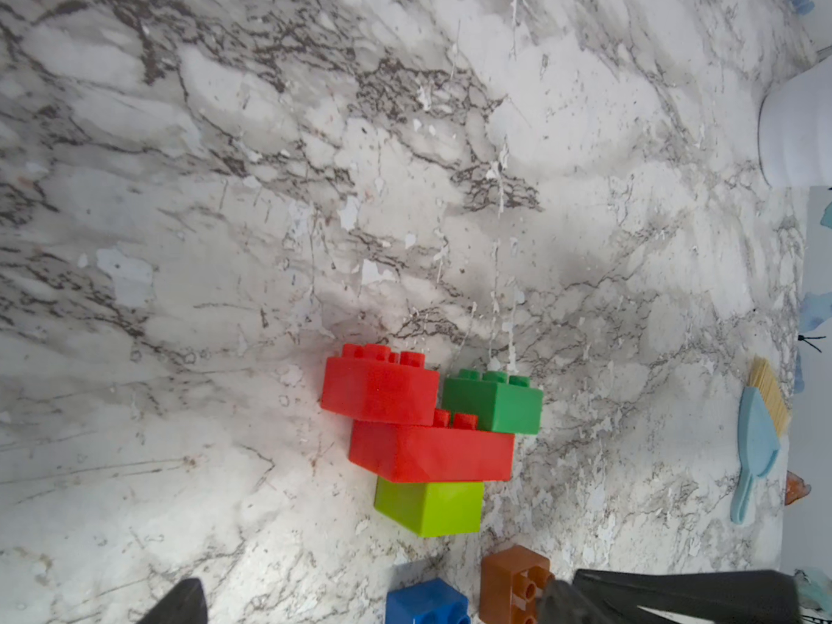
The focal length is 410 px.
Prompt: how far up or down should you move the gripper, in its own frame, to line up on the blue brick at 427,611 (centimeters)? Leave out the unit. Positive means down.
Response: 7.4

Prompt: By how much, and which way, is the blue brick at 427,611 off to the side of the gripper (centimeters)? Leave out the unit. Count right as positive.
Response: 2.4

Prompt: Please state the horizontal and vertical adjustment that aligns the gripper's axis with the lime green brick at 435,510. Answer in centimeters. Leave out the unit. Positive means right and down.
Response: 2.4, 2.5

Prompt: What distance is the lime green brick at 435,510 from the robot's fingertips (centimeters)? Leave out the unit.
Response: 6.1

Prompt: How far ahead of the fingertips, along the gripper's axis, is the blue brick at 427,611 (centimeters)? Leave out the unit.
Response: 4.6

